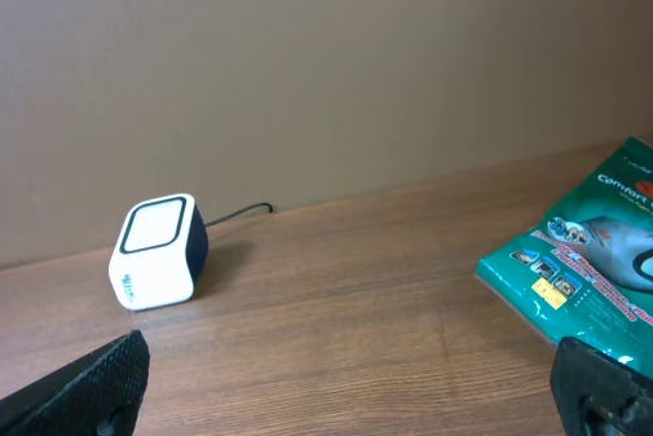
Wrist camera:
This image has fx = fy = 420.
<question>hmm, the green packet located at (610,273)... left of my hand or right?</question>
<answer>right</answer>
<question>In this picture, how far from the camera is the green packet located at (610,273)? In cm, please.</question>
<answer>31.5</answer>
